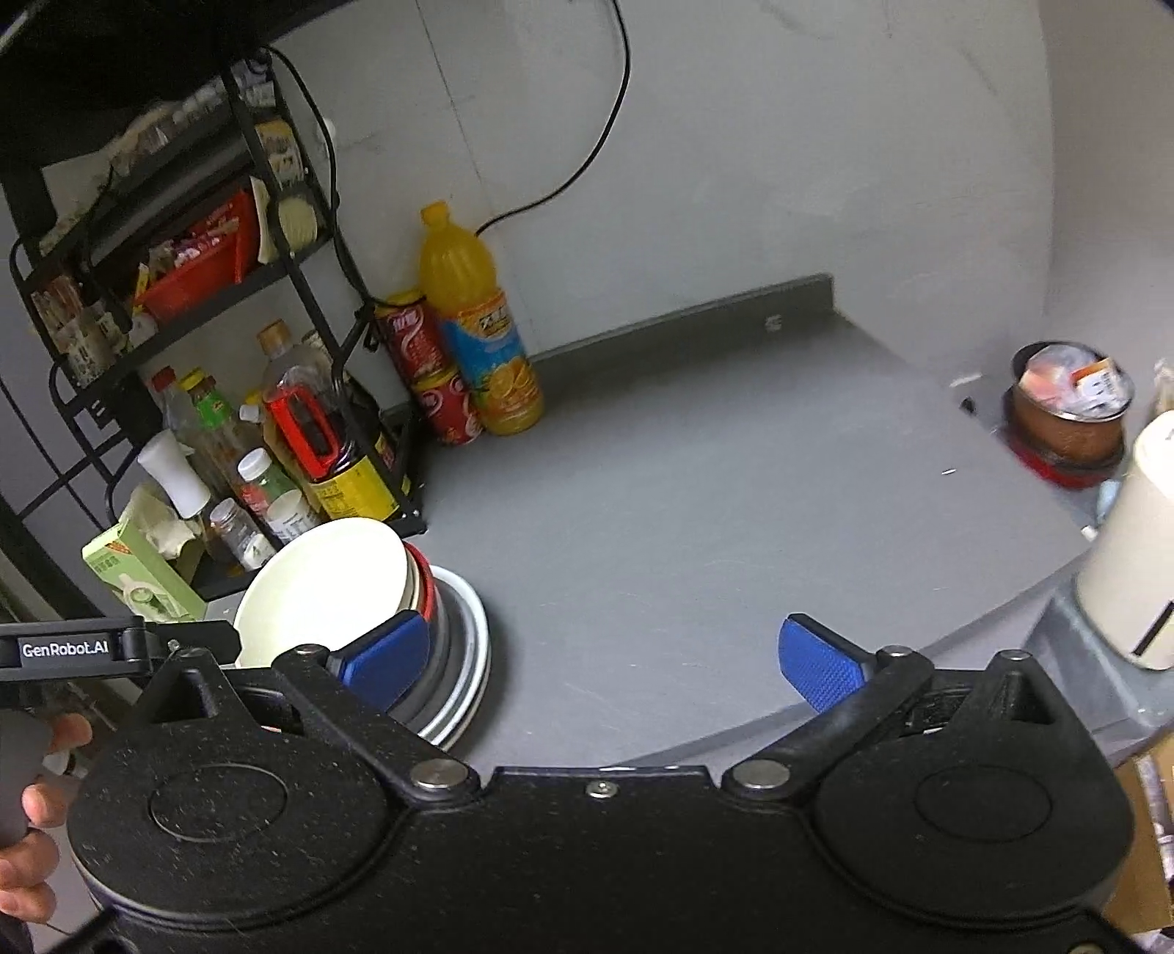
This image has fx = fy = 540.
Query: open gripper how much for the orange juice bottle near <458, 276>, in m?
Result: 0.073 meters
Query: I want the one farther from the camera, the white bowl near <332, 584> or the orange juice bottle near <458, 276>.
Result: The orange juice bottle
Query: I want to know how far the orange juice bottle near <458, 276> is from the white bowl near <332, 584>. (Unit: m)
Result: 0.334 meters
